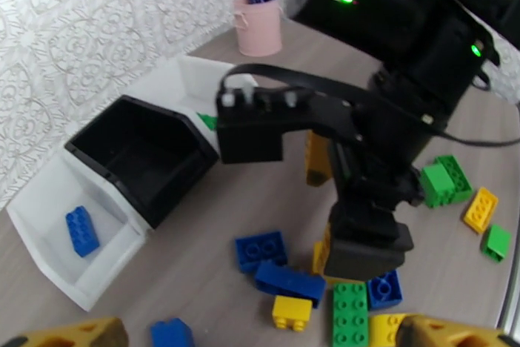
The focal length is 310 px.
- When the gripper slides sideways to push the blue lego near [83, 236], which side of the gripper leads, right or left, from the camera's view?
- Left.
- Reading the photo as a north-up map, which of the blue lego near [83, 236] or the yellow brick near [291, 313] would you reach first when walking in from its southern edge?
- The yellow brick.
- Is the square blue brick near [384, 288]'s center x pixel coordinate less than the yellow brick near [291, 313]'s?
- No.
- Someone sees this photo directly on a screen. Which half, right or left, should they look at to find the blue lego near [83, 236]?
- Left.
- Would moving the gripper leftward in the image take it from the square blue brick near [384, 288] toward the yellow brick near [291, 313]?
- Yes.
